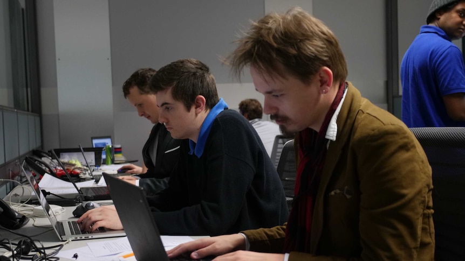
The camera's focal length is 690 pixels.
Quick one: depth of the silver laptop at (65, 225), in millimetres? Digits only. 1882
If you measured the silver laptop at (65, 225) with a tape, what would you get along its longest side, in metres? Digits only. 0.323
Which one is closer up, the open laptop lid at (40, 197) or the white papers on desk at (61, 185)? open laptop lid
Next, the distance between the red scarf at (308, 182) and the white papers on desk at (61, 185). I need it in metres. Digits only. 1.476
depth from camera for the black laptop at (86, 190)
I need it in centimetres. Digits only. 248.7
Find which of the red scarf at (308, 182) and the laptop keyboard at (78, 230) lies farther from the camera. laptop keyboard
